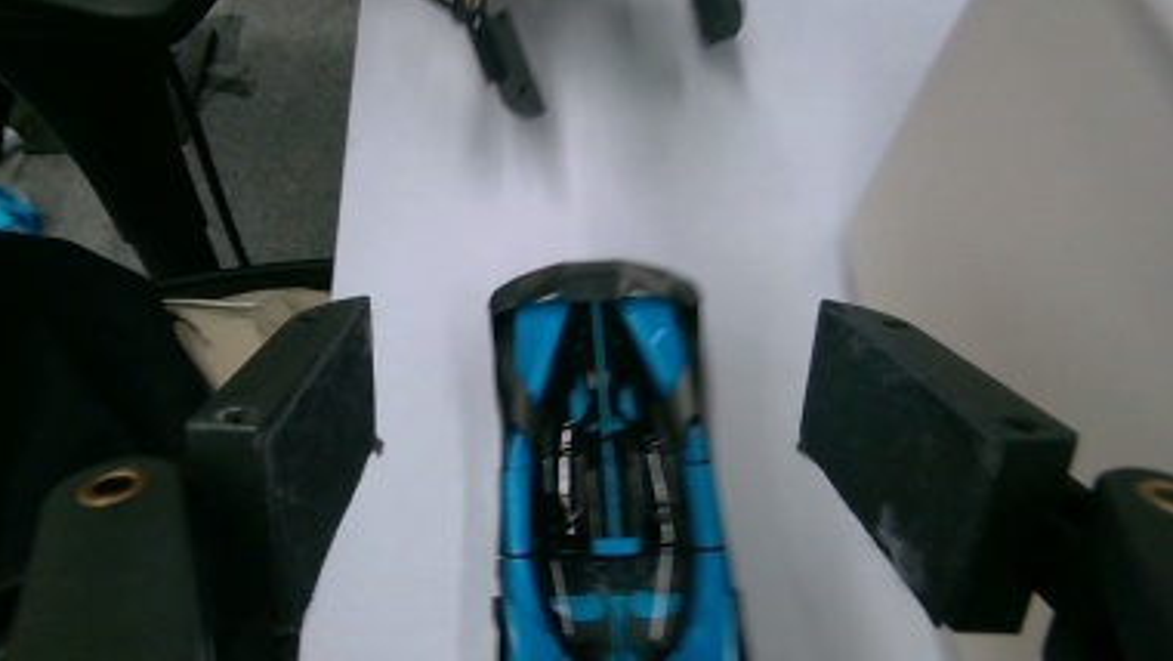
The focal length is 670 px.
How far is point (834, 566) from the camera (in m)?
0.203
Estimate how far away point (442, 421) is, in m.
0.232
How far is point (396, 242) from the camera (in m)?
0.270
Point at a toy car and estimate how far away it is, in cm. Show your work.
Location: (612, 566)
Edge pixels: (503, 463), (709, 461)
Apparent size = sqrt((709 - 503)**2 + (463 - 461)**2) = 206 px
Real size ~ 6.1 cm
Distance = focal length * real size / apparent size = 670 * 6.1 / 206 = 19.8 cm
